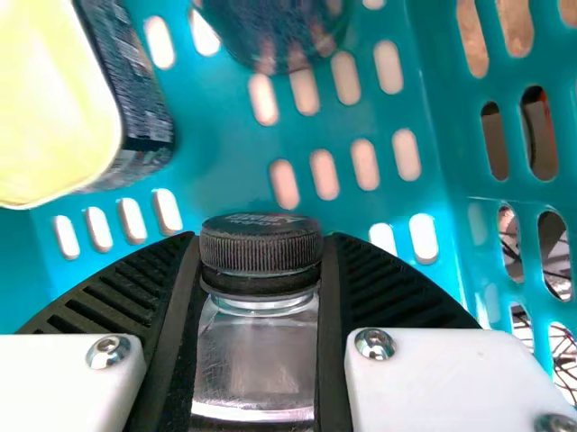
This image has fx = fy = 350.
Q1. How far is pixel [370, 68] from where the picture was taken? No need to be exact.
A1. Approx. 15 centimeters.

Q2. How far is pixel [95, 186] from where the picture was taken? No need to be exact.
A2. Approx. 13 centimeters.

Q3. How far is pixel [564, 143] from where the picture was taken? No need to be exact.
A3. Approx. 9 centimeters.

Q4. How far is pixel [353, 260] from where the picture was taken? No need to be exact.
A4. Approx. 11 centimeters.

Q5. How far is pixel [423, 138] from where the picture was taken? No need to be exact.
A5. Approx. 15 centimeters.

